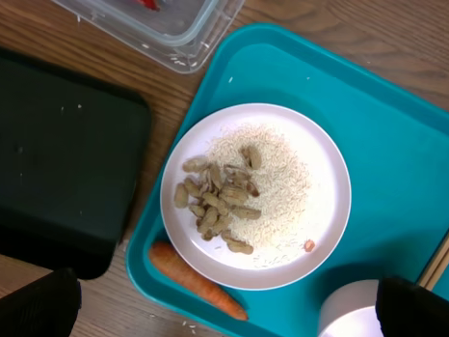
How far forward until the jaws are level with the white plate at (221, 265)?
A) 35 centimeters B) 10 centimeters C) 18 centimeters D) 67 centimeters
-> C
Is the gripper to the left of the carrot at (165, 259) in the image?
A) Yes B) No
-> B
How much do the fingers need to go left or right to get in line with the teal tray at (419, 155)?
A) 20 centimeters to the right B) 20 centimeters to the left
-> A
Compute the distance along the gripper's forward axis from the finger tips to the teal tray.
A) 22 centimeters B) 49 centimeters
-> A
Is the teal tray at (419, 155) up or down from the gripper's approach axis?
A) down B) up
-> A
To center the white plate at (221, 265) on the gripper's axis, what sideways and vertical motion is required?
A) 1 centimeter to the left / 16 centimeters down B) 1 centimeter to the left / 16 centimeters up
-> A
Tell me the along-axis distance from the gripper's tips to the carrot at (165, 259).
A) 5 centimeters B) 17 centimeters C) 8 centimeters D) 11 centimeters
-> B
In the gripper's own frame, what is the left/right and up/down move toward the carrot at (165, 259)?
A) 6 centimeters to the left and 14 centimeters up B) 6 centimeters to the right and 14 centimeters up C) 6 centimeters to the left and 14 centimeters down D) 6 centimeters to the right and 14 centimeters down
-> C
